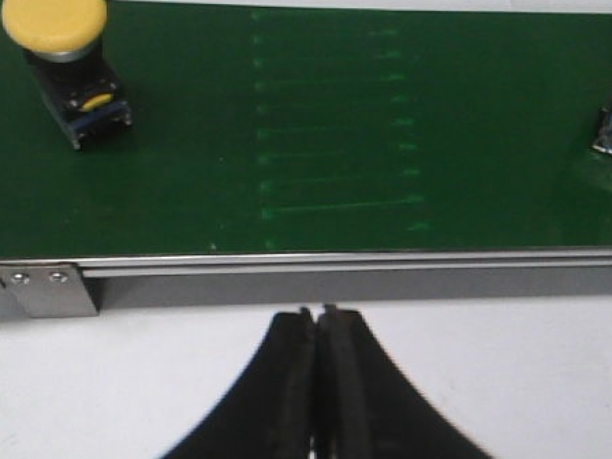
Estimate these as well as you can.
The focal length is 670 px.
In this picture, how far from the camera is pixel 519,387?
~363 millimetres
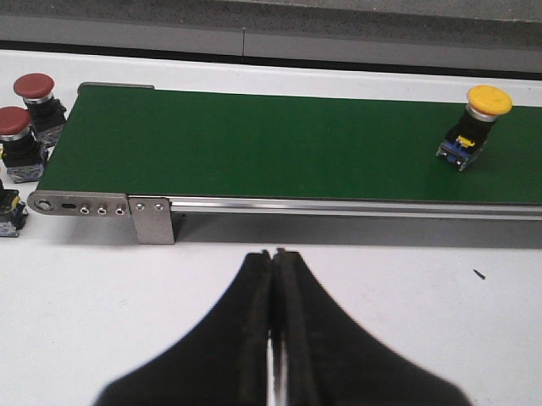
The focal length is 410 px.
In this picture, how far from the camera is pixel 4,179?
~436 millimetres
